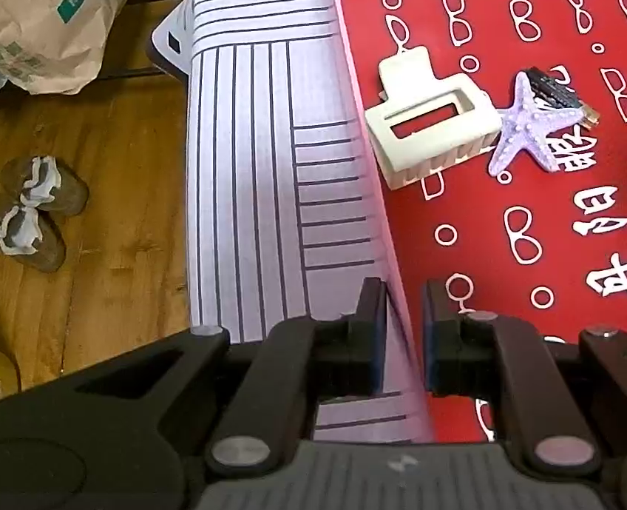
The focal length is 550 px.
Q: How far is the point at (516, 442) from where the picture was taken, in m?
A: approx. 0.064 meters
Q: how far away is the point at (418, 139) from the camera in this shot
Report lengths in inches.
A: approx. 9.2 inches
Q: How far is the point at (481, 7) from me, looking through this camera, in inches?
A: approx. 10.7 inches
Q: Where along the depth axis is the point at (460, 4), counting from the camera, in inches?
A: approx. 10.7 inches
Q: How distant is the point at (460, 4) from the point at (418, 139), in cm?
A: approx. 10.0 centimeters
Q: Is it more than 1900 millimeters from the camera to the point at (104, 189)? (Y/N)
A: N
